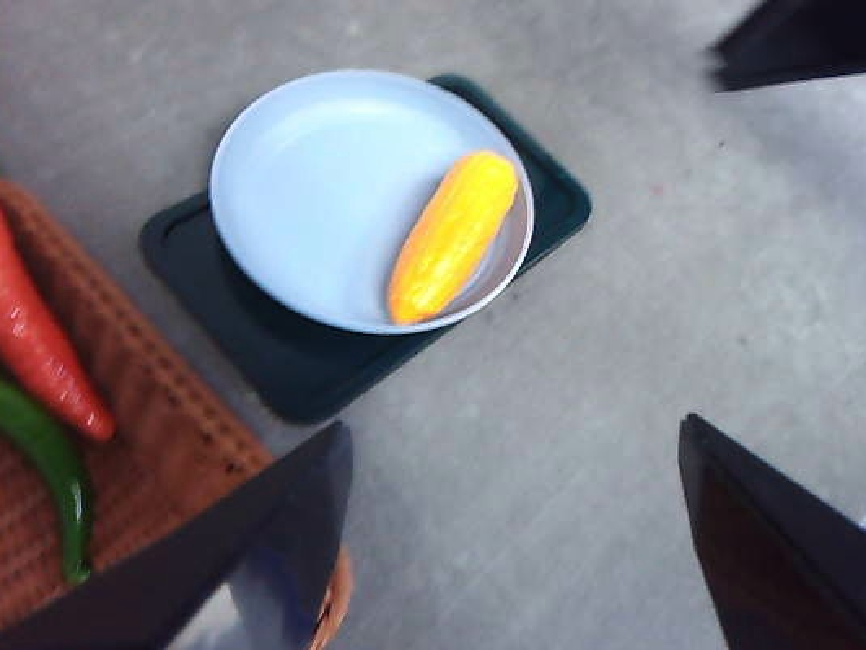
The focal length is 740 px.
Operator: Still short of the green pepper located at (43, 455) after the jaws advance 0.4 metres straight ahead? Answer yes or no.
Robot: No
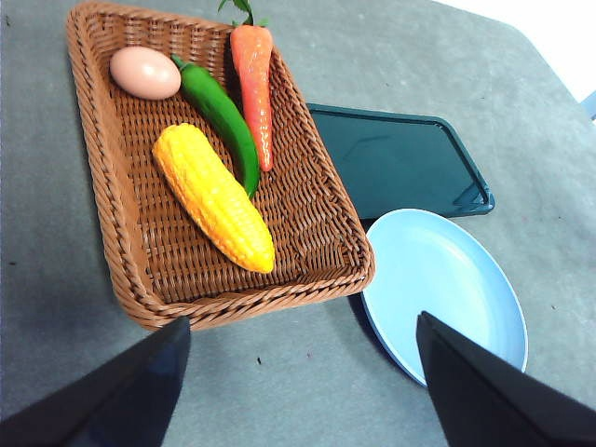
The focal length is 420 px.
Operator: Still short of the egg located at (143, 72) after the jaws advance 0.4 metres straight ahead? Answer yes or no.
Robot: No
